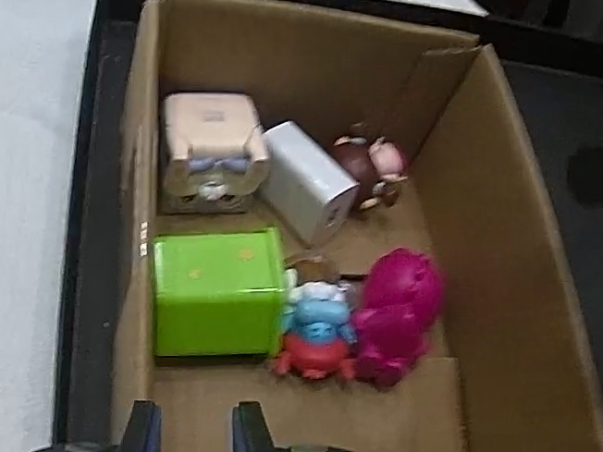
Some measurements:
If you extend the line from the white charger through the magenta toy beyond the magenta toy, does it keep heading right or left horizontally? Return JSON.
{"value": "right"}
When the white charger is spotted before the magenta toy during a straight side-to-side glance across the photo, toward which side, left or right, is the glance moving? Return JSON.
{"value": "right"}
